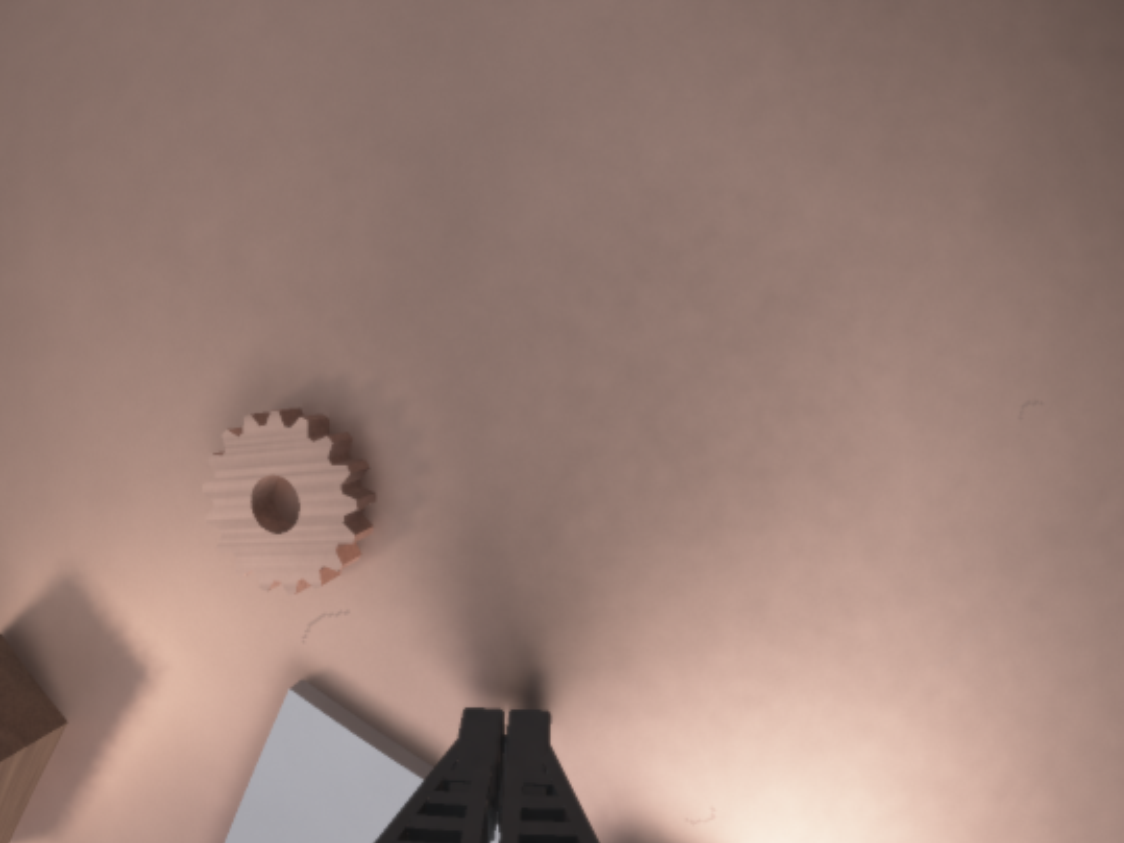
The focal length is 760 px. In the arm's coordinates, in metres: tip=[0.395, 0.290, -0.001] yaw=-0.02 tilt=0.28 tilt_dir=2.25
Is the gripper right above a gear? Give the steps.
Gear: at (315, 485)
Where the gripper would land: (514, 714)
Gap right in the image ≈ -0.038 m
Gap up in the image ≈ 0.046 m
Image right, in the arm's axes = (cos(yaw), sin(yaw)) = (cos(-0.02), sin(-0.02)) = (1.000, -0.020)
Image up, in the arm's axes = (-sin(yaw), cos(yaw)) = (0.020, 1.000)
Move = gap right × image right + gap up × image up = -0.038 × (1.000, -0.020) + 0.046 × (0.020, 1.000) = (-0.037, 0.047) m
New position = tip + move = (0.395, 0.290) + (-0.037, 0.047) = (0.358, 0.337) m
Distance to move = √((-0.037)² + 0.047²) = 0.060 m
Lined up (within 0.02 m)? 0.060 ≥ 0.02, so no
